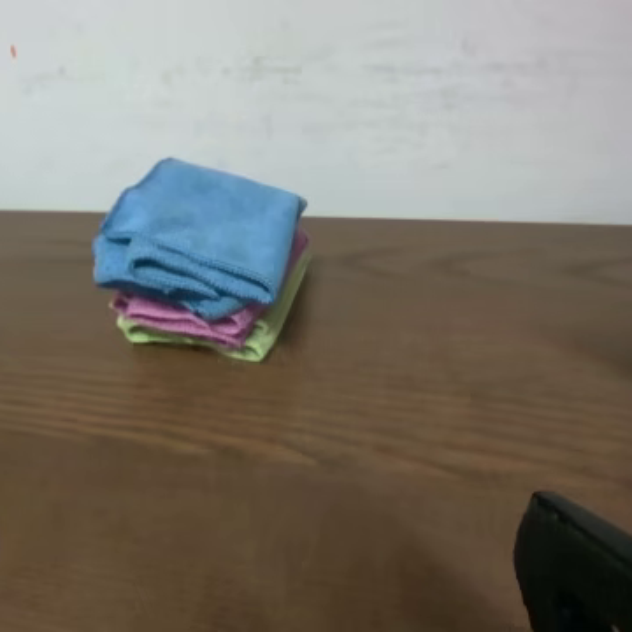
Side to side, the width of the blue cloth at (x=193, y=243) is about 5.0 inches.
